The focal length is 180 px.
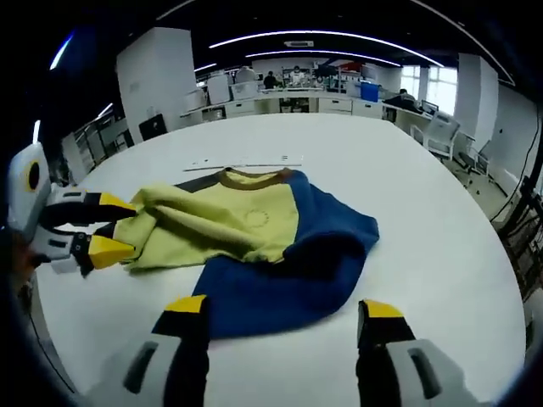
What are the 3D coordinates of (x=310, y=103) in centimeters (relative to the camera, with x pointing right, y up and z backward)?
(78.4, 289.6, -378.5)

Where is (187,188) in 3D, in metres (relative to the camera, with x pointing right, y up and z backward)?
(-0.186, 0.059, -0.323)

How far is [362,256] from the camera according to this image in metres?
0.15

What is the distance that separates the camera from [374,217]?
0.722ft

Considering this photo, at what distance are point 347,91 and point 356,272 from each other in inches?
114.26

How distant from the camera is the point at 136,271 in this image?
183 mm

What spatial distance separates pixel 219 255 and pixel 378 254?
186 millimetres

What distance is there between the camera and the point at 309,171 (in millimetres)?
329

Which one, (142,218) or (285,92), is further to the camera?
(285,92)

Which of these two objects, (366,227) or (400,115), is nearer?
(366,227)

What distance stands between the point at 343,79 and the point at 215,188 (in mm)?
5973

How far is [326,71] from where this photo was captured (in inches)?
159.59

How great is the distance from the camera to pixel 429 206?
0.23 meters

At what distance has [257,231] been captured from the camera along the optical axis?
0.726ft

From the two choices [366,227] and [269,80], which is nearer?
[366,227]

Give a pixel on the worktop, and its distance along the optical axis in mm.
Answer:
(424, 169), 334 mm

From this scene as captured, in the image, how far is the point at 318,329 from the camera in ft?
0.44

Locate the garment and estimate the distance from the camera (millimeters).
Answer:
[255, 245], 188 millimeters

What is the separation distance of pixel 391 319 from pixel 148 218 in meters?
0.29
